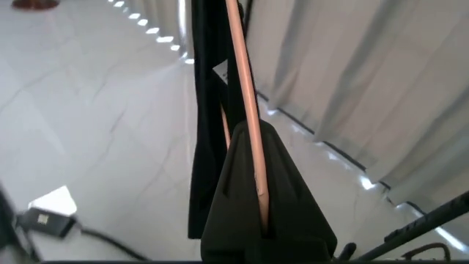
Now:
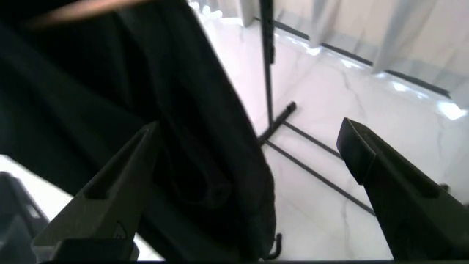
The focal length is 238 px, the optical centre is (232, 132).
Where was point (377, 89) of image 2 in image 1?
[314, 155]
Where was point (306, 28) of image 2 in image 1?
[267, 92]
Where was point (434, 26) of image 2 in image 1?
[359, 116]
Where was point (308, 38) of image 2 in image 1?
[268, 100]
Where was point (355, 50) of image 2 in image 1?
[302, 119]
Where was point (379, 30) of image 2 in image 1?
[322, 108]
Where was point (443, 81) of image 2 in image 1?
[362, 159]
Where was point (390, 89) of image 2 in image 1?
[326, 156]
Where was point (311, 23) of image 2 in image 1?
[271, 89]
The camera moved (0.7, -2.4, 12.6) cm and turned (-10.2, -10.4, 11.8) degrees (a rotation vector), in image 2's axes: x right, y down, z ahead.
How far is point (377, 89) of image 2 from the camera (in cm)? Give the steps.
Same point in image 1: (314, 155)
Lens distortion: small
Without the rotation = (314, 155) rotated by (10.2, 10.4, -11.8) degrees = (365, 89)
Parallax in x = 365 - 377 = -12 px
Pixels from centre = 365 - 232 = 133 px
Depth = (focal length · move right - pixels from centre · move ahead) / parallax = (238 · 0.7 - 133 · 12.6) / (-12) = (166.6 - 1675.8) / (-12) = -1509.2 / (-12) = 125.8 cm
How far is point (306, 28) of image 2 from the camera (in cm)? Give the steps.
Same point in image 1: (267, 92)
Lens distortion: small
Without the rotation = (267, 92) rotated by (10.2, 10.4, -11.8) degrees = (301, 32)
Parallax in x = 301 - 306 = -5 px, too small to triangulate
Depth by eye ≈ 147.0 cm
